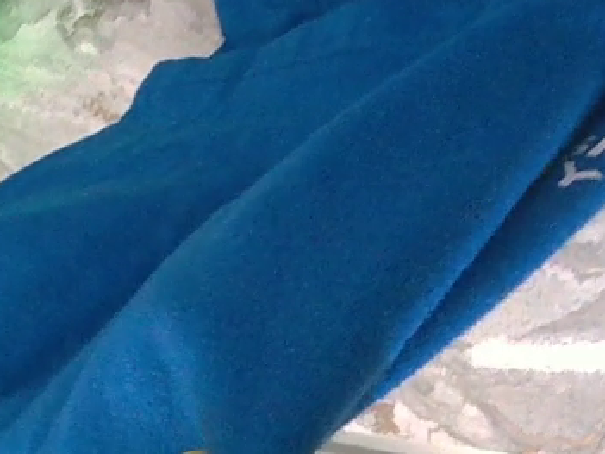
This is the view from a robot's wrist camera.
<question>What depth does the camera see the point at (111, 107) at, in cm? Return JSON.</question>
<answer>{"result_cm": 43.3}</answer>
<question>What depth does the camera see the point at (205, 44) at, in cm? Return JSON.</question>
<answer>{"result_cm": 36.7}</answer>
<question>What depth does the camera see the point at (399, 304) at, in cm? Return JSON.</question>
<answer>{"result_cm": 10.5}</answer>
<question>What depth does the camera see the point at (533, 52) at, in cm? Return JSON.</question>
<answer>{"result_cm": 16.9}</answer>
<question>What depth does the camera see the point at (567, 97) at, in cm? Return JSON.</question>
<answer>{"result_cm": 15.4}</answer>
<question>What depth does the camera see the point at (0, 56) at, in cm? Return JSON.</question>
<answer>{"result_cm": 50.8}</answer>
